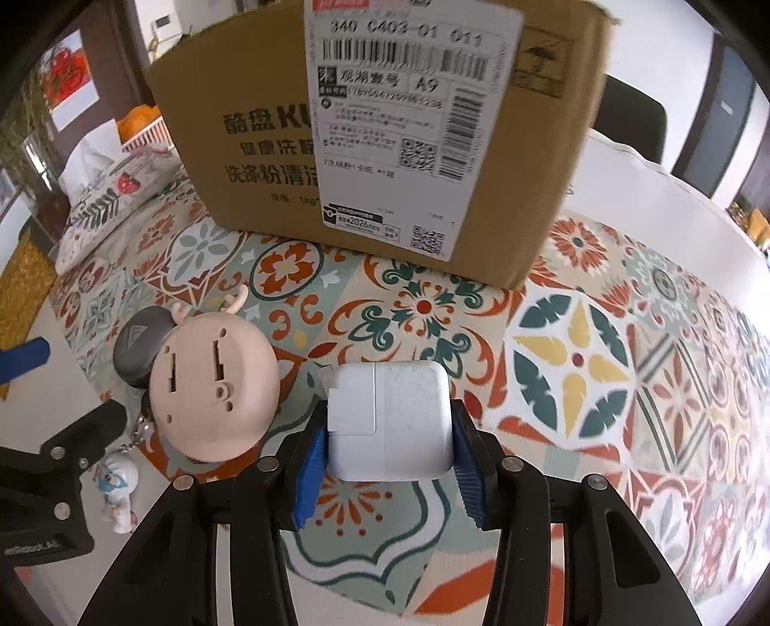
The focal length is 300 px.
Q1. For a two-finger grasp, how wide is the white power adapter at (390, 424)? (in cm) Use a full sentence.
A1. The width across the white power adapter at (390, 424) works out to 4.3 cm.

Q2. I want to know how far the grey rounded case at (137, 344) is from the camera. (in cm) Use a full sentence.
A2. Measured from the camera, the grey rounded case at (137, 344) is 12.8 cm away.

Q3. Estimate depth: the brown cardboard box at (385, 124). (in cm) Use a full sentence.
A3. The depth of the brown cardboard box at (385, 124) is 9.7 cm.

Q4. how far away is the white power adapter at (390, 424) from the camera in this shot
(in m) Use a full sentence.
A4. Relative to the camera, the white power adapter at (390, 424) sits at a depth of 0.097 m.

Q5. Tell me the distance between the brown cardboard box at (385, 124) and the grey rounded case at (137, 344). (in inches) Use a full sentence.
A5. The real-world distance between the brown cardboard box at (385, 124) and the grey rounded case at (137, 344) is approximately 6.9 in.

